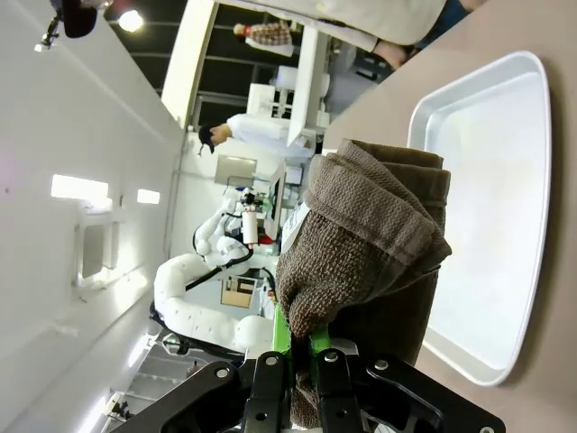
the spot at pixel (76, 251) camera range: 2.6 metres
folded brown terry cloth position in the image: (370, 234)
depth reading for the spot at pixel (93, 132): 2.6 metres
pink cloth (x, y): Not found
